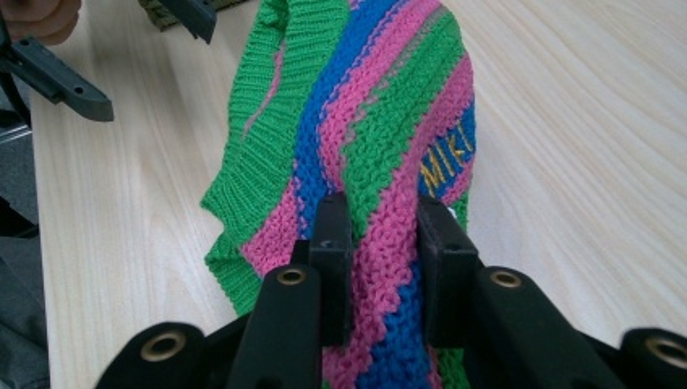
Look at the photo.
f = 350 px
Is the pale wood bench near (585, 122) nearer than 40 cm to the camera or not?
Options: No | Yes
Yes
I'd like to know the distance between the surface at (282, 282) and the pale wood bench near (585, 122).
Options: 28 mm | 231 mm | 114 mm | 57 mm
231 mm
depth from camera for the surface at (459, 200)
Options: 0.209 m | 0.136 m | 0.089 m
0.136 m
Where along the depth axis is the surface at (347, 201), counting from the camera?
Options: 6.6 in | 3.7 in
3.7 in
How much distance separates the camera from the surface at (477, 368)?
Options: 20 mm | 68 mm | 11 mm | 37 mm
68 mm
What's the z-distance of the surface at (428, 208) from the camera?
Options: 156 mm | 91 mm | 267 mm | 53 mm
91 mm
